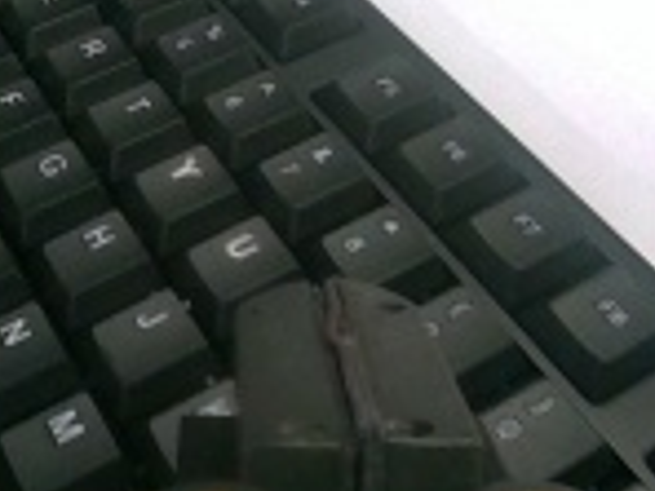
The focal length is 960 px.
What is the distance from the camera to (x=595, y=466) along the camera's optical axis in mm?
131

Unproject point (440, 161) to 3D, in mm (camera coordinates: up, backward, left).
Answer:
(14, -163, -18)

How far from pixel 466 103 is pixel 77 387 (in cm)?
8.5

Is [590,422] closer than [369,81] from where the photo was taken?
Yes

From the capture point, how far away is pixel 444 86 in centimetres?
17.7

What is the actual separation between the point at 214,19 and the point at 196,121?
0.02 metres

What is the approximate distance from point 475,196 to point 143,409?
6.5cm

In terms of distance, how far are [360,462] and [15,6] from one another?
142 mm

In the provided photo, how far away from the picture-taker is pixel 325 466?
0.08 m

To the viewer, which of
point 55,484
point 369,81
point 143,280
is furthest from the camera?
point 369,81

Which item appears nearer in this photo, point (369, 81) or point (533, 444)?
point (533, 444)

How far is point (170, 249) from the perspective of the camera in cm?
15.4

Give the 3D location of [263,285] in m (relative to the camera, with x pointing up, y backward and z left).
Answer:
(-0.006, -0.147, 0.010)

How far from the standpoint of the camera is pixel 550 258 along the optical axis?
5.93 inches

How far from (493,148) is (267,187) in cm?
3.8

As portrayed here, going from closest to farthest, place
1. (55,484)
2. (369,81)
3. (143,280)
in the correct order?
(55,484), (143,280), (369,81)

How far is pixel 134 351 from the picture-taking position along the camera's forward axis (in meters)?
0.14

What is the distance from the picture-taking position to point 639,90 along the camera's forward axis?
0.676 ft

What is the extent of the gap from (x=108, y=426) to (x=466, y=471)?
6.7 cm

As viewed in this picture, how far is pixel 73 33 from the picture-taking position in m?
0.18

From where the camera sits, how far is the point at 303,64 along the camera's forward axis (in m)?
0.18

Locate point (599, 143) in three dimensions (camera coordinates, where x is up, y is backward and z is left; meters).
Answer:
(0.020, -0.196, -0.053)
